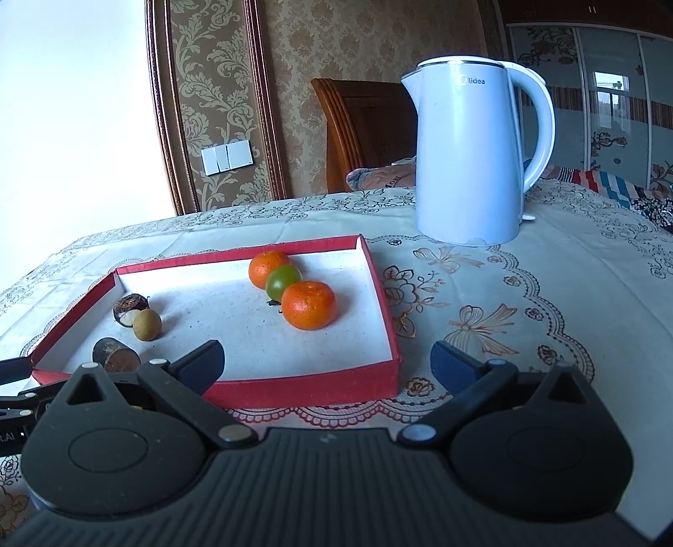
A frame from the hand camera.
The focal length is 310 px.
[request] What distance separates the patterned cloth at (526, 303) from the camera (m)? Just the number.
[reply] 0.232
[request] checking depth order, the pale blue kettle at (471, 160) or the point at (336, 56) nearer the camera?
[reply] pale blue kettle at (471, 160)
[request] How far from the camera would you say the point at (82, 156) is (m)? Just the number.
[reply] 0.734
[request] whats closer to the camera the point at (152, 389) or the point at (446, 306)
[reply] point at (152, 389)
[request] depth check: the point at (185, 367) vs the point at (524, 73), which is farther
[reply] point at (524, 73)
[request] How far would I have to move to get from the patterned cloth at (526, 303) to the pale blue kettle at (471, 160) in a straight line (m)? Just the number.
[reply] 0.182
[request] the point at (336, 266) further than 0.8 m from cam
Write 1 for yes and 0 for no.
[reply] 0
[request] Please estimate how far the point at (82, 156) lies from the point at (152, 389). I need it in m. Just the number.
[reply] 1.063
